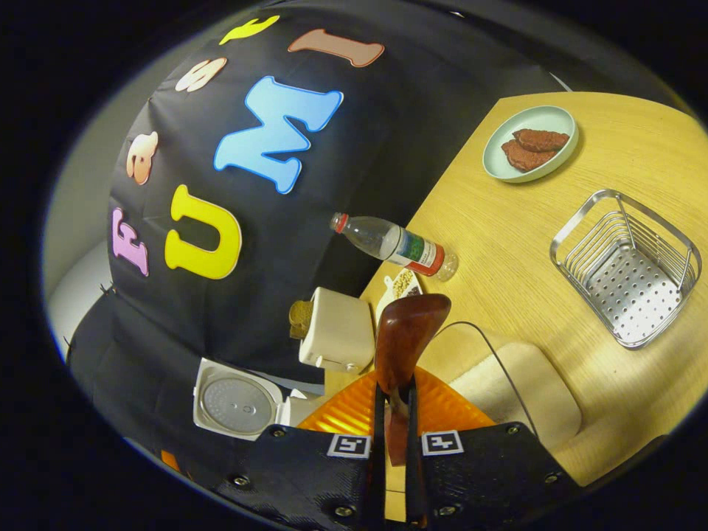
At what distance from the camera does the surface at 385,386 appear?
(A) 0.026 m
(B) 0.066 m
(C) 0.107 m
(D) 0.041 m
C
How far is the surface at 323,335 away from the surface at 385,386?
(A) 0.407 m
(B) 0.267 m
A
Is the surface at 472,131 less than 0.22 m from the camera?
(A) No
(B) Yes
A
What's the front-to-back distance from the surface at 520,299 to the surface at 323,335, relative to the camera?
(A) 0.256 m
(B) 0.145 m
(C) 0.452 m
A
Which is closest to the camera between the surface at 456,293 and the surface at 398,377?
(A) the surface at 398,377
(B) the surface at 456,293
A
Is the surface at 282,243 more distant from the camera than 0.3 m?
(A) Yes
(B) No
A
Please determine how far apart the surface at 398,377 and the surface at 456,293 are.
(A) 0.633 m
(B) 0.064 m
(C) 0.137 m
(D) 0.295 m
D
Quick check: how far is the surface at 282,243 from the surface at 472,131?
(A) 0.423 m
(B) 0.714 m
B
